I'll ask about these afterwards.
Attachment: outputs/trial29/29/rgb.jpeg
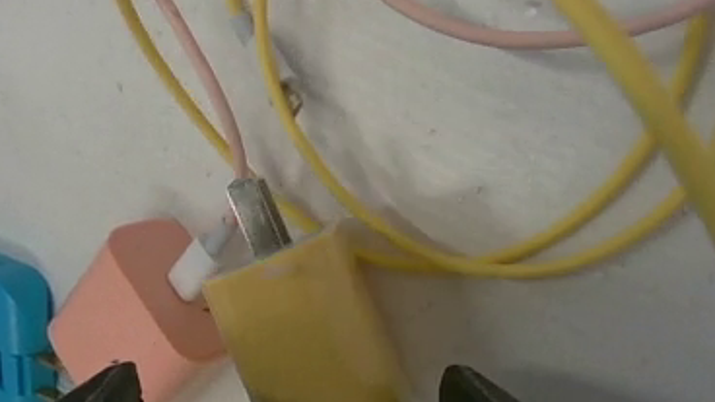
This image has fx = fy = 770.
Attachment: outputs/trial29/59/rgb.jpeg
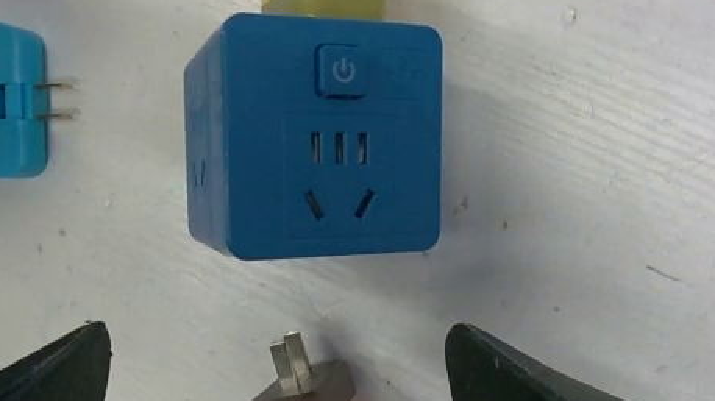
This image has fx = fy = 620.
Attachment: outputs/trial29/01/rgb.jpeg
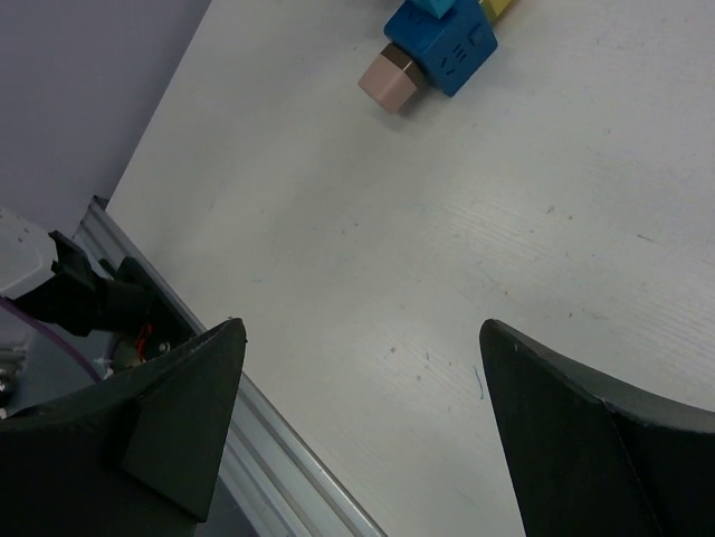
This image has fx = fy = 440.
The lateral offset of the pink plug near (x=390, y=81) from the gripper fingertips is 2 centimetres to the right.
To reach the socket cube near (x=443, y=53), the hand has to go right.
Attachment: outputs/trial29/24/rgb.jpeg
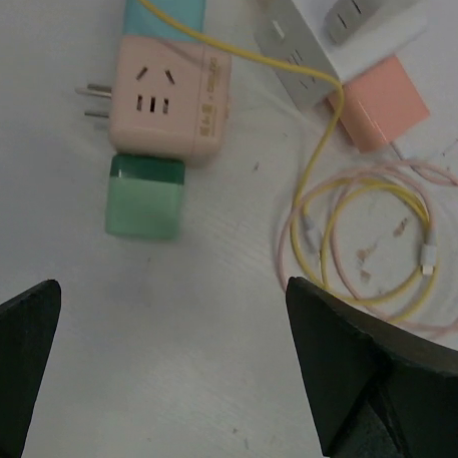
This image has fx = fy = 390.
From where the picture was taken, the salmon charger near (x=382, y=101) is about 22 centimetres away.
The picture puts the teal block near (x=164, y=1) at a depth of 20 centimetres.
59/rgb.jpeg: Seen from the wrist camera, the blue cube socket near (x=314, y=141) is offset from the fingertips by 1 centimetre to the right.
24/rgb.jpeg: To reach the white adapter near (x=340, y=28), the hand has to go right.
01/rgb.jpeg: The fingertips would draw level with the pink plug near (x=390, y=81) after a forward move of 27 centimetres.
